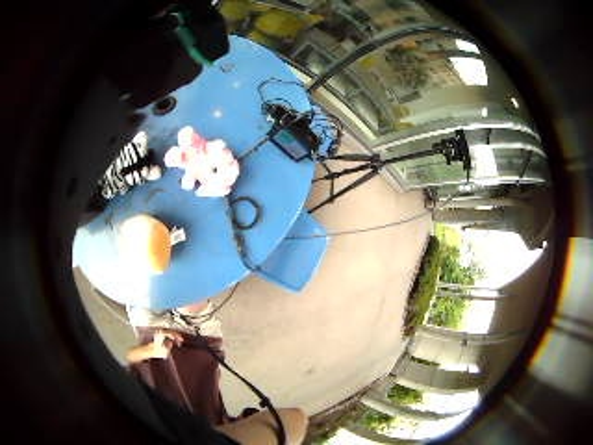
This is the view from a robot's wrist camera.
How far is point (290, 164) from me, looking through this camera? ~0.423 metres
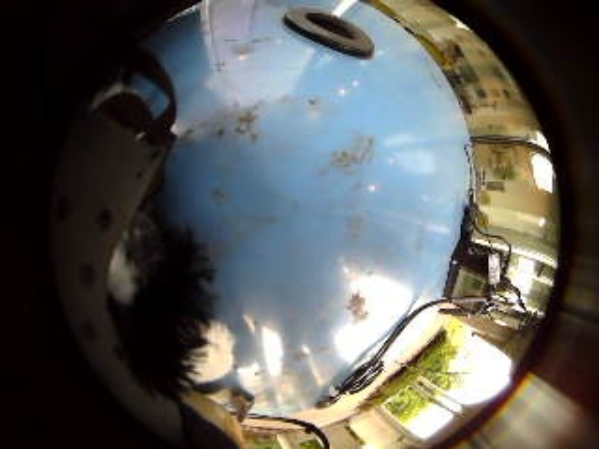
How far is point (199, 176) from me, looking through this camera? ~0.043 metres
